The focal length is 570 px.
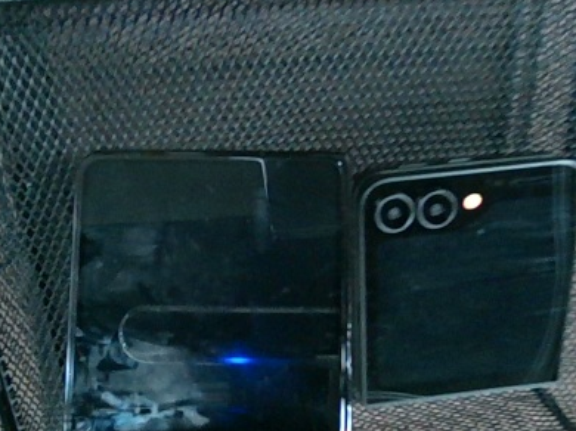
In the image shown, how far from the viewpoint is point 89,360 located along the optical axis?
13.9cm

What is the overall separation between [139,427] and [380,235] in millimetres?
91

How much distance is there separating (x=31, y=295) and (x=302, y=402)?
0.15 m

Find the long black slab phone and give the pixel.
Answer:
(210, 343)

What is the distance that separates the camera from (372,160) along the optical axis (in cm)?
31.5

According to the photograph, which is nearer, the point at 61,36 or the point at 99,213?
the point at 99,213

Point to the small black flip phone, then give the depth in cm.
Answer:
[468,284], 18.7 cm

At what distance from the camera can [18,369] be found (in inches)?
8.10

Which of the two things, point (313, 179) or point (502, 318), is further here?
point (502, 318)

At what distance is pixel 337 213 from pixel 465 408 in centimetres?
18.3

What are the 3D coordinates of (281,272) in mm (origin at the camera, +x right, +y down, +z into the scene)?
(-2, 14, 142)

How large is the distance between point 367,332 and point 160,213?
3.21 inches

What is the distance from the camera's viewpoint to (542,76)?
0.30 meters

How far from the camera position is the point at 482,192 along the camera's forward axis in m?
0.18

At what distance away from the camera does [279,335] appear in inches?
5.53

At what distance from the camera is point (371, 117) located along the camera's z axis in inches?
12.11

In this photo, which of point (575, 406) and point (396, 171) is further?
point (575, 406)

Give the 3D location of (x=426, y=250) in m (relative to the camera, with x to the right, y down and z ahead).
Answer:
(0.043, 0.011, 0.182)

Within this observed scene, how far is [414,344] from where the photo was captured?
19.1 centimetres
